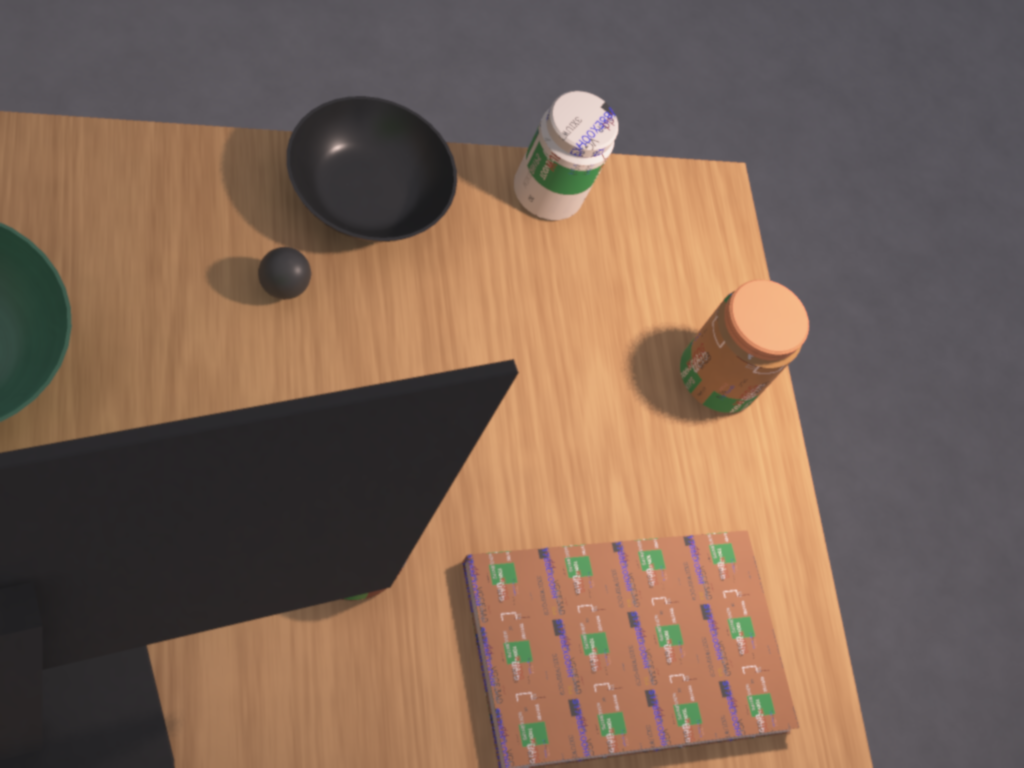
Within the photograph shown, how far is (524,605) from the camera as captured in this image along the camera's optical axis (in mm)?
1150

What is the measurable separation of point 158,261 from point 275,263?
9.9 centimetres

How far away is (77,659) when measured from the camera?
0.95 m

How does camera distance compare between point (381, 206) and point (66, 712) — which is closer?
point (66, 712)

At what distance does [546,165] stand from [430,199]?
104mm

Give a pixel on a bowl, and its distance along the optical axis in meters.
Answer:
[371, 168], 1.310 meters

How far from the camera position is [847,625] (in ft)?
6.87

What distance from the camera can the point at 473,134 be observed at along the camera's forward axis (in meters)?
2.31

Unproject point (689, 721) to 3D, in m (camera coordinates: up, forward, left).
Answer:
(-0.256, 1.143, -0.135)

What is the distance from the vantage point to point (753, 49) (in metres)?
2.54

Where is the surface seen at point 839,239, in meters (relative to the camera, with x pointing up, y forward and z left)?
(0.231, 2.407, -0.523)

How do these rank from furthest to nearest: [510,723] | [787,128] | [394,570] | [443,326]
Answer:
1. [787,128]
2. [443,326]
3. [510,723]
4. [394,570]

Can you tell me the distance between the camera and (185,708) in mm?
1064

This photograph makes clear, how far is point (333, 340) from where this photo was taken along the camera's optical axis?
1228 millimetres

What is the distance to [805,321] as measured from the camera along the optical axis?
1.23 metres

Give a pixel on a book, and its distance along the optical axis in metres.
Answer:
(625, 648), 1.156 metres

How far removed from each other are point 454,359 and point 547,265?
0.13m

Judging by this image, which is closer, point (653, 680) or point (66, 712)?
point (66, 712)
